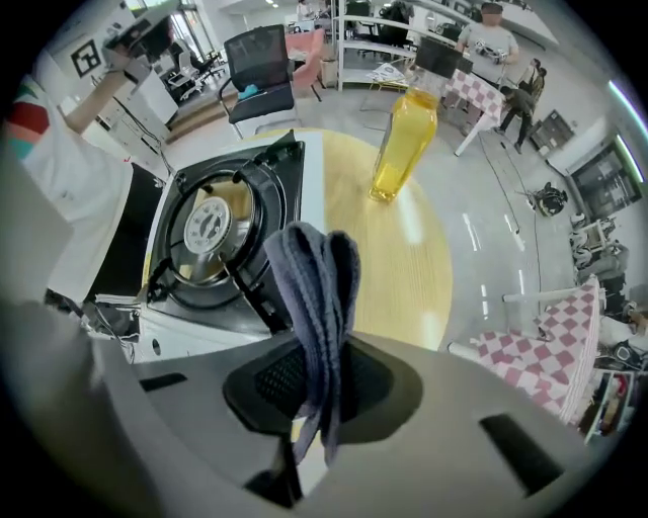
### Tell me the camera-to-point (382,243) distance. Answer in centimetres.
Around 22.0cm

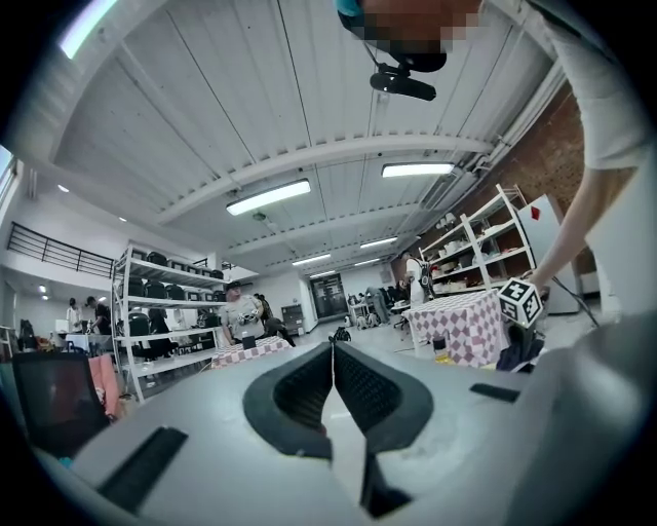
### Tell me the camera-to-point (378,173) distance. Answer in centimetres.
Around 229.7cm

